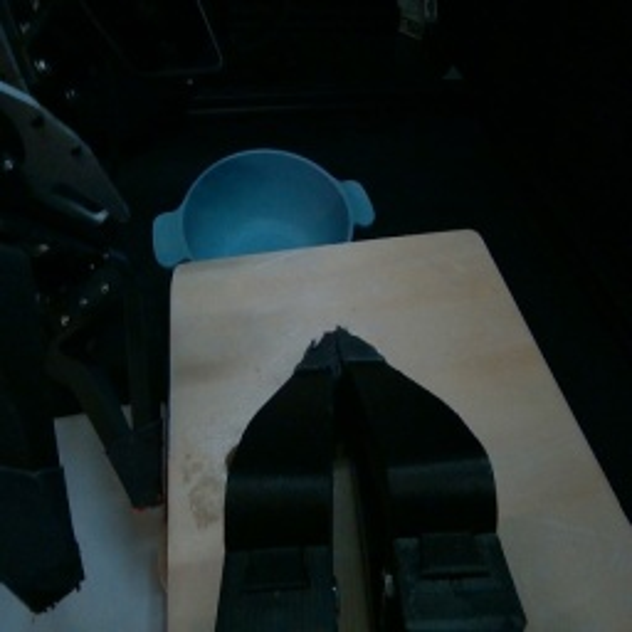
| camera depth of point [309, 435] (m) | 0.085 |
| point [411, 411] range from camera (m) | 0.092 |
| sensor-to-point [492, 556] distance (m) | 0.070 |
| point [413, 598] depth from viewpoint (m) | 0.066 |
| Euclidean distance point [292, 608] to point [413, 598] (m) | 0.021 |
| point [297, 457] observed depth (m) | 0.078 |
